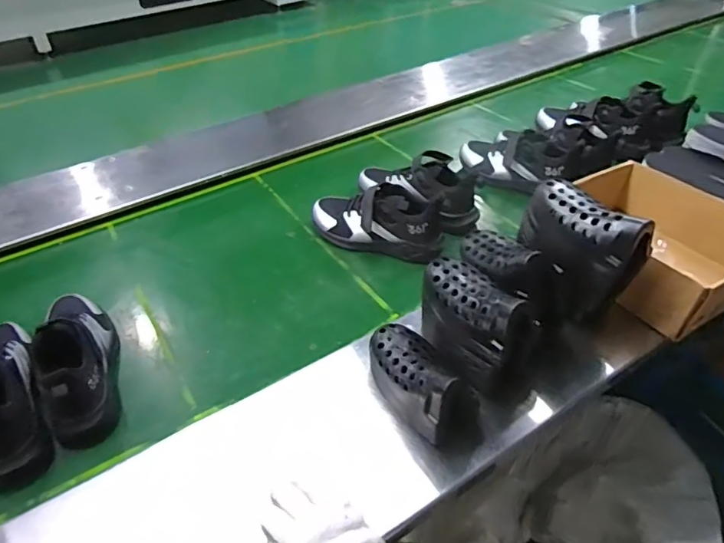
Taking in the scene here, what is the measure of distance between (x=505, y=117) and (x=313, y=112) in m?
0.53

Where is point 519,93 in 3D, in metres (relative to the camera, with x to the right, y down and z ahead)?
(0.459, -0.525, 1.494)

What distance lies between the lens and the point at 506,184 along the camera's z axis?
1.08 metres

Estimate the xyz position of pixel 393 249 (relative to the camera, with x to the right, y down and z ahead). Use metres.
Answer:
(0.054, -0.040, 0.906)

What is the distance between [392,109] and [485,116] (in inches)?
10.12

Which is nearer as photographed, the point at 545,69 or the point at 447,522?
the point at 447,522

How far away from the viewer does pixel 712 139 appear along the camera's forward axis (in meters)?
0.96

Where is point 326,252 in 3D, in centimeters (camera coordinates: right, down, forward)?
(-6.8, -3.5, 91.8)

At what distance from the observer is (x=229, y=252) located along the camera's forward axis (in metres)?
0.91

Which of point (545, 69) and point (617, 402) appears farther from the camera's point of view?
point (545, 69)

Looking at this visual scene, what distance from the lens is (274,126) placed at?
4.490 feet

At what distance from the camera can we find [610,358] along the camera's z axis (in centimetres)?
73.1

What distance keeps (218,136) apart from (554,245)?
97.0 centimetres

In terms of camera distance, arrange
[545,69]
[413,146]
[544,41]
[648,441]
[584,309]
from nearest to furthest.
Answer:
[584,309] < [648,441] < [413,146] < [545,69] < [544,41]

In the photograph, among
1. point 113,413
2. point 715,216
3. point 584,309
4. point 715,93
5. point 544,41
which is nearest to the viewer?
point 113,413

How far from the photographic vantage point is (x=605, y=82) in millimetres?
1526

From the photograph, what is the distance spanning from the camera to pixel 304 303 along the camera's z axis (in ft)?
2.70

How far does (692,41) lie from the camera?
2.02 meters

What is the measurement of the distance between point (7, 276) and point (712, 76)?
8.813ft

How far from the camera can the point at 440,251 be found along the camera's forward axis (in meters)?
0.92

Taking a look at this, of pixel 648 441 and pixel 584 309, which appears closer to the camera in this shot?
pixel 584 309

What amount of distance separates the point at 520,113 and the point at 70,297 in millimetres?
1226

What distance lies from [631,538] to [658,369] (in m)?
0.33
